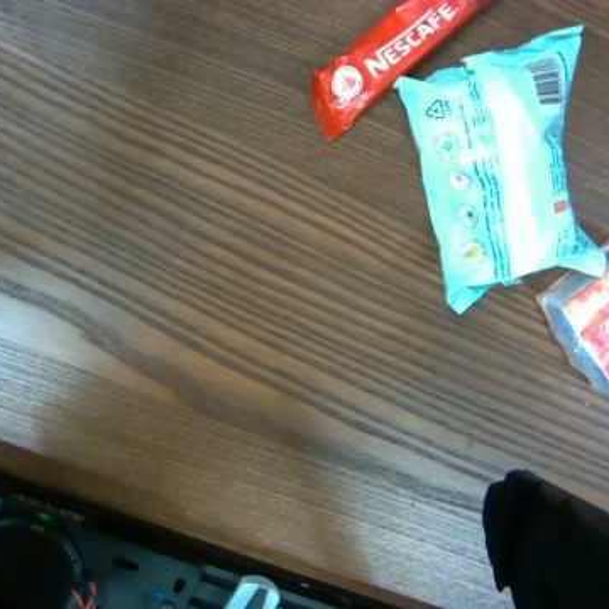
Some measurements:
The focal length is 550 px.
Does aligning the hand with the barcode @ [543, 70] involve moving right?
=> Yes
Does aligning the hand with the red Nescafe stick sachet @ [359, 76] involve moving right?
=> Yes
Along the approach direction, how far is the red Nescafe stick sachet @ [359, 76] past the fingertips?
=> Around 22 centimetres
